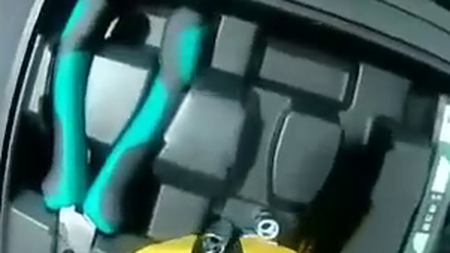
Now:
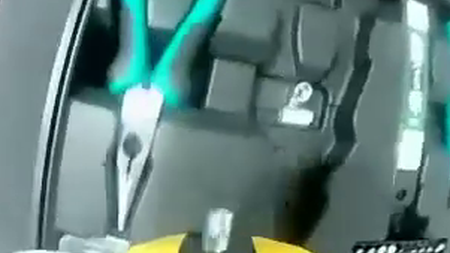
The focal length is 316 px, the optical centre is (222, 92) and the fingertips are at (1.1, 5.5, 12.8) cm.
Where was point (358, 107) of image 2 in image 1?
[342, 252]
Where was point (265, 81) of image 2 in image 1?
[226, 206]
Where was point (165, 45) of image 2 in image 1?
[102, 162]
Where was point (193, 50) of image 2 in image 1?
[129, 176]
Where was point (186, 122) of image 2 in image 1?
[122, 249]
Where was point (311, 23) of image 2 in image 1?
[298, 136]
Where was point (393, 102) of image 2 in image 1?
[392, 244]
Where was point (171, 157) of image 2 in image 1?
out of view
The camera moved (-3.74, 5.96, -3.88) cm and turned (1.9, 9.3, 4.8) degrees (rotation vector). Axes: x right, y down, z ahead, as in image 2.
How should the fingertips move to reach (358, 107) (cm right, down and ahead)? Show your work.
In image 1: (342, 252)
Lens distortion: too large to triangulate
Depth by eye ≈ 15.3 cm
Right of the camera ≈ 7.0 cm
Down from the camera ≈ 0.7 cm
From the fingertips = (right, down, depth) − fingertips = (7.0, 0.7, 15.3) − (1.1, 5.5, 12.8) = (5.9, -4.8, 2.5) cm
Between the fingers? no
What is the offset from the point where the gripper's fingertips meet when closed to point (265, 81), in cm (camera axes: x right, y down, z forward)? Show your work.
In image 1: (226, 206)
Lens distortion: small
Corrected for the turn = (226, 206) rotated by (-1.9, -9.3, -4.8) degrees = (184, 220)
Shift in y = 220 − 81 = 139 px
Pixels from centre = 220 − 92 = 128 px
Depth = (focal length × move down − pixels from centre × move ahead) ÷ shift = (316 × 5.96 − 128 × (-3.88)) ÷ 139 = (1883.36 − (-496.64)) ÷ 139 = 2380 ÷ 139 = 17.1 cm
Right of the camera = (x − centre x) × depth ÷ focal length = (265 − 222) × 17.1 ÷ 316 = 2.3 cm
Down from the camera = (y − centre y) × depth ÷ focal length = (81 − 92) × 17.1 ÷ 316 = -0.6 cm
From the fingertips = (right, down, depth) − fingertips = (2.3, -0.6, 17.1) − (1.1, 5.5, 12.8) = (1.2, -6.1, 4.3) cm
Between the fingers? no
